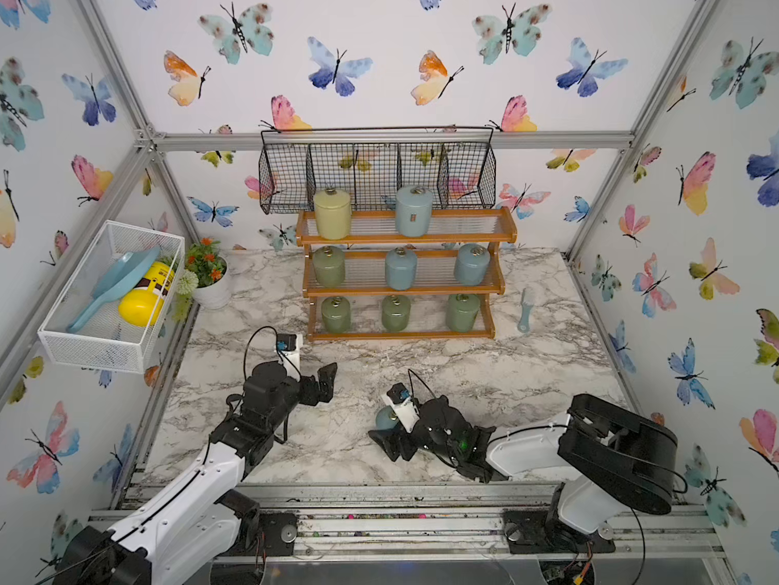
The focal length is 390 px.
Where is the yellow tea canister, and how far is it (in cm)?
(333, 206), 80.9 cm
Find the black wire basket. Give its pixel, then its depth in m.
(457, 165), 0.990 m
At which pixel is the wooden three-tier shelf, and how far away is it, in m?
(379, 273), 0.961 m
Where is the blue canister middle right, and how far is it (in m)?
(471, 263), 0.916 m
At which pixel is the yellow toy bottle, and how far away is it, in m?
(144, 303), 0.713 m
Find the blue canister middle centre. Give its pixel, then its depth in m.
(401, 262), 0.914 m
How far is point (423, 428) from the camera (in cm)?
75.4
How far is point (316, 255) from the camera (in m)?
0.93
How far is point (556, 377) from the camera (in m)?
0.97
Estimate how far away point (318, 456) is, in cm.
85.3
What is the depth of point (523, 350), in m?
1.02
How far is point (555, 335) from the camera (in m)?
1.05
